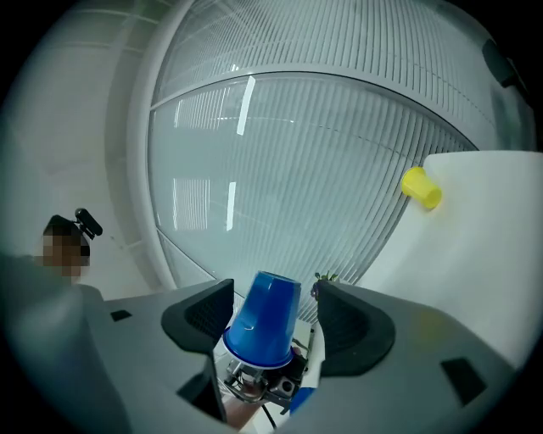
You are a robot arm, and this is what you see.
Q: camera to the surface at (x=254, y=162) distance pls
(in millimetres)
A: About 419 mm.
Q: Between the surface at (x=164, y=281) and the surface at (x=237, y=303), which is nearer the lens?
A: Closer: the surface at (x=237, y=303)
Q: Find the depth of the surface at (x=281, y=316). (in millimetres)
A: Somewhere near 73 mm.
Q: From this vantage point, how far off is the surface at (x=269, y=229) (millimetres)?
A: It's roughly 486 mm from the lens.
